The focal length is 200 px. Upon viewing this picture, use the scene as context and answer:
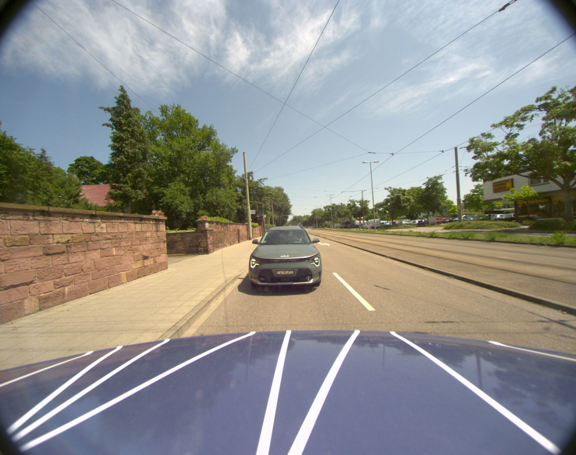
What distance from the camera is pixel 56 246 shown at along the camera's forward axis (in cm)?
406

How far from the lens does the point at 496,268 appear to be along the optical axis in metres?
6.40

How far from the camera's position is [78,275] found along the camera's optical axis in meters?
4.41

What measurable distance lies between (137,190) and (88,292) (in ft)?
37.2

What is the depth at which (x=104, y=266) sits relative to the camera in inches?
199

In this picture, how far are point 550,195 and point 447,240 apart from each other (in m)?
22.0

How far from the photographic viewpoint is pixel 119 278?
18.0 feet

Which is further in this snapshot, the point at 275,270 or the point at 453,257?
the point at 453,257

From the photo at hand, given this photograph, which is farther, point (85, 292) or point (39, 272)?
point (85, 292)

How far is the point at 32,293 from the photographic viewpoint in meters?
3.64

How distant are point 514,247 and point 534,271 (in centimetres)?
553

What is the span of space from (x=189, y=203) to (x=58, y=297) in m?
22.0

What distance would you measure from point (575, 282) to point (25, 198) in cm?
4361

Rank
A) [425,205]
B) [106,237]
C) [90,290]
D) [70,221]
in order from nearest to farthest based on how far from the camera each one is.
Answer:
[70,221] → [90,290] → [106,237] → [425,205]

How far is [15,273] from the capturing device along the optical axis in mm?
3417

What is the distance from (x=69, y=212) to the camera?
1916 centimetres

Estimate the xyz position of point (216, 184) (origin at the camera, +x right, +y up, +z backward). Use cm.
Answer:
(-1292, 798, -3587)

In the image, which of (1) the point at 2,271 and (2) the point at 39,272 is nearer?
(1) the point at 2,271

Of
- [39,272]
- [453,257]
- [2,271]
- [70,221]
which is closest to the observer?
[2,271]

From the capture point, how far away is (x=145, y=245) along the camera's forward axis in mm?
6579

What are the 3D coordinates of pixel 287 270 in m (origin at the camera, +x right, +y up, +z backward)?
(-0.04, -0.89, -4.41)

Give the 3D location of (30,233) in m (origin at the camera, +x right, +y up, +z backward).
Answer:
(-4.68, -0.07, -3.67)

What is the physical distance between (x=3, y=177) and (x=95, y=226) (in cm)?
3355
